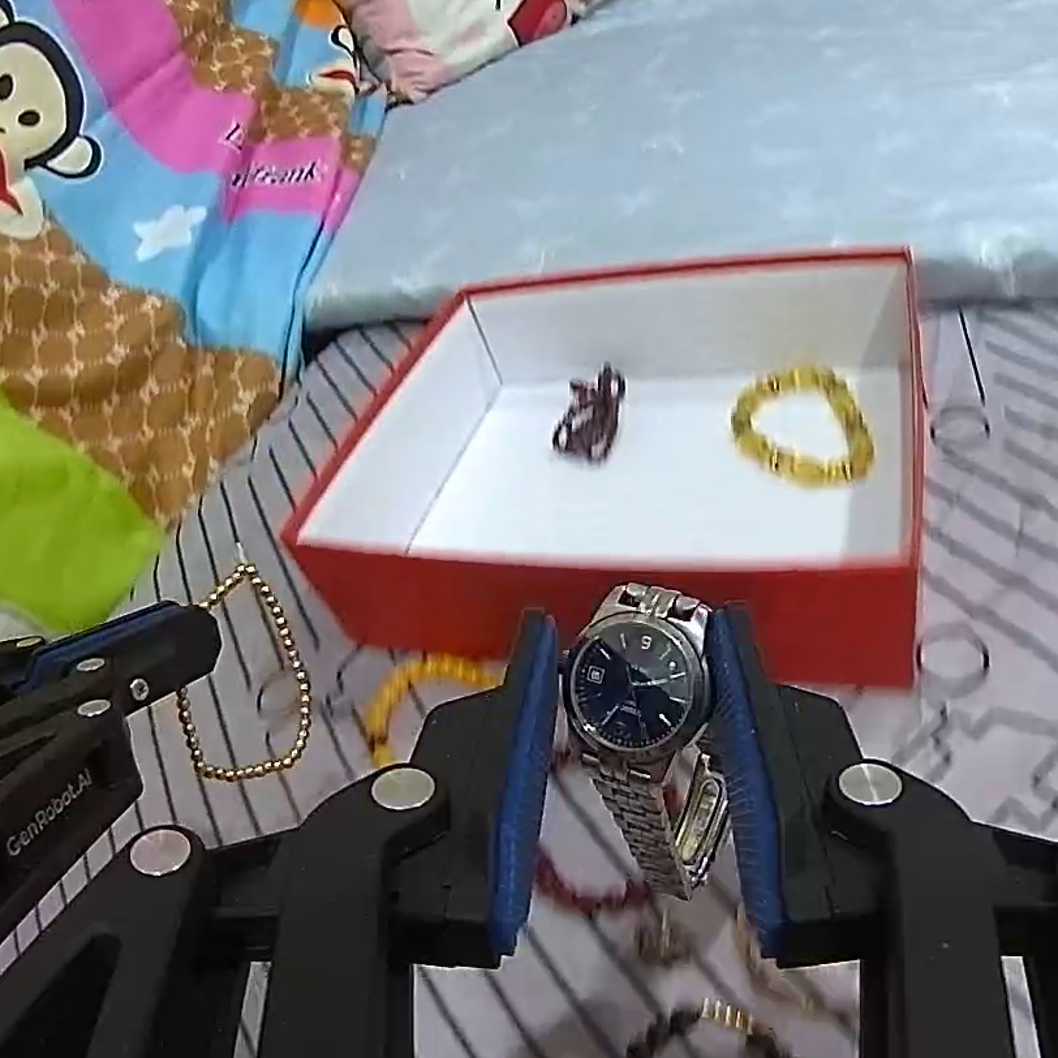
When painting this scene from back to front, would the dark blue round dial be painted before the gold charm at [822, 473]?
no
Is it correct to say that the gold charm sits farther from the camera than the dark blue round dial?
yes
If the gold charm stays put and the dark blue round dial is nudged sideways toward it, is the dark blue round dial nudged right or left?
right
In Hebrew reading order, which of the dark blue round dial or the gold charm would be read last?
the dark blue round dial
